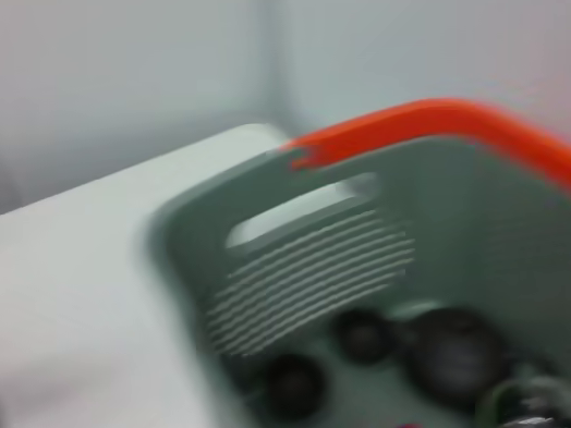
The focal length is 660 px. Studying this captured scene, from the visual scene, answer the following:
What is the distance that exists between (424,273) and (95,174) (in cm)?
41.6

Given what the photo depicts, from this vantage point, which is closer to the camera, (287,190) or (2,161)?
(287,190)

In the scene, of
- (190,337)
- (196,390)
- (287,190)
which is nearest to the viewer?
(190,337)

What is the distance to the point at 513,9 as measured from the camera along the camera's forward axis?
43.2 cm

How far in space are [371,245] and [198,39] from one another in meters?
0.357

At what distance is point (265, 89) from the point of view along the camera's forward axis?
81.3cm

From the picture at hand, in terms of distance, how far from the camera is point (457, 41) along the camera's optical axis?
49.2 cm

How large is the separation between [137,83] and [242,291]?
0.364 m

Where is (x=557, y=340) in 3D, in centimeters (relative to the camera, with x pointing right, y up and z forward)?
(18.6, -8.6, 46.2)

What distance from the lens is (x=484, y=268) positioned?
0.490m

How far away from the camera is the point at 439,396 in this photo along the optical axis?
1.527 feet

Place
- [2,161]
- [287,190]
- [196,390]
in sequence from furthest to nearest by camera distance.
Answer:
[2,161], [196,390], [287,190]

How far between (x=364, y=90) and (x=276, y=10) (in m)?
0.153

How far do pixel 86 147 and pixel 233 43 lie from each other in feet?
0.675

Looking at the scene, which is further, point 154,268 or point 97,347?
point 97,347

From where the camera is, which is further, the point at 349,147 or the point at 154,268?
the point at 349,147

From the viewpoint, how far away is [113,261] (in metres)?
0.611

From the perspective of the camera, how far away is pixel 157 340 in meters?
0.545

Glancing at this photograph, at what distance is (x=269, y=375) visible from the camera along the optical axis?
48.8 centimetres

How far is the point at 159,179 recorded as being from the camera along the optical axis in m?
0.700

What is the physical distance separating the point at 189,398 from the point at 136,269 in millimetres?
146

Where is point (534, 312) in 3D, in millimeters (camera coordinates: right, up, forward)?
(173, -68, 468)

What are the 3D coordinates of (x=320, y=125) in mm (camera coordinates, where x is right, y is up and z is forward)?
(40, 101, 749)
